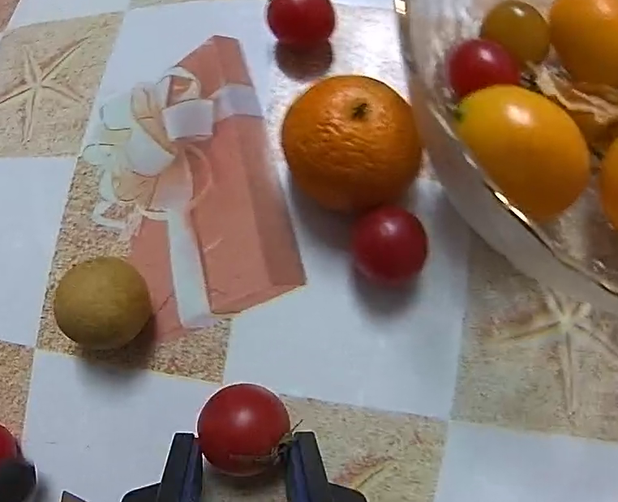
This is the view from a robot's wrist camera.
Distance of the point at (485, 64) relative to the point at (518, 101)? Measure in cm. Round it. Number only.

2

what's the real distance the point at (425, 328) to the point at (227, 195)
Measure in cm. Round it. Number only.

7

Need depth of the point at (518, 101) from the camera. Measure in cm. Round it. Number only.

11

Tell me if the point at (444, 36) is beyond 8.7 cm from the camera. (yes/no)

Yes

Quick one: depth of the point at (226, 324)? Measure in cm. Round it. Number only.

14

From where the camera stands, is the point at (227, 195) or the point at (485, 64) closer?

point at (485, 64)

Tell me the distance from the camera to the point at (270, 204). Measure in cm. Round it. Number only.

14

